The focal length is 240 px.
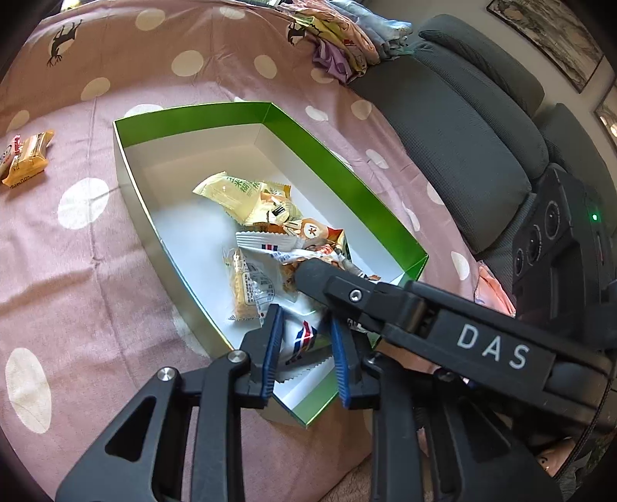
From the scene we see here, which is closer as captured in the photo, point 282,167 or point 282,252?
point 282,252

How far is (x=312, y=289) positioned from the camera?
0.110 m

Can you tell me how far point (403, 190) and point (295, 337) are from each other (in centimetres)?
49.5

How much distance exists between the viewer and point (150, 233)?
4.62 inches

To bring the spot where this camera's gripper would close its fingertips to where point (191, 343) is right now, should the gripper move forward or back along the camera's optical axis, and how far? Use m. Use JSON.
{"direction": "forward", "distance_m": 0.019}

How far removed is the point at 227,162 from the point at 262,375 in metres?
0.264

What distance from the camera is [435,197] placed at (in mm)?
535

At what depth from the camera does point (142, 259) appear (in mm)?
162

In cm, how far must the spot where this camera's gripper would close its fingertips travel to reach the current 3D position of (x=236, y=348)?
7.3

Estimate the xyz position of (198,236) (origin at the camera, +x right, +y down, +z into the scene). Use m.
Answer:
(-0.102, -0.015, 0.199)

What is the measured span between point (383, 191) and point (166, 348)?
1.424 feet

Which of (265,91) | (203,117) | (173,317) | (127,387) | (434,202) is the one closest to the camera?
(127,387)

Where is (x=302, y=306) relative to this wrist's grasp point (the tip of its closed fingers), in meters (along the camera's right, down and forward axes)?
(-0.003, -0.006, -0.007)

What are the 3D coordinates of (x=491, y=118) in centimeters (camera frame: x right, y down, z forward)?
(61.2, -45.2, 52.0)

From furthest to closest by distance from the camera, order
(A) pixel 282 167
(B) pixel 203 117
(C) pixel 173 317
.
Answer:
1. (A) pixel 282 167
2. (B) pixel 203 117
3. (C) pixel 173 317

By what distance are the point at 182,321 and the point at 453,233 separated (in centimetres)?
57.9

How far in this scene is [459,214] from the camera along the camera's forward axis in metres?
0.551

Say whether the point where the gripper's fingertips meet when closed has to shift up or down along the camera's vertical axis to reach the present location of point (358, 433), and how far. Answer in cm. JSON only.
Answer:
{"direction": "down", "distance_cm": 12.6}

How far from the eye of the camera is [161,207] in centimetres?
19.4

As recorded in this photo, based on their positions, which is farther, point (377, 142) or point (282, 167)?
point (377, 142)

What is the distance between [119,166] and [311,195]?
0.220m

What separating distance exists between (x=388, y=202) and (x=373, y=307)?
0.387 meters

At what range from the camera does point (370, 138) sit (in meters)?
0.570

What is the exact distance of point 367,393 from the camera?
0.216ft

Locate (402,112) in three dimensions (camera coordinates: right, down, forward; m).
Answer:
(0.275, -0.413, 0.571)

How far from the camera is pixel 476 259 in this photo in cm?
60.4

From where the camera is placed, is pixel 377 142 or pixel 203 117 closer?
pixel 203 117
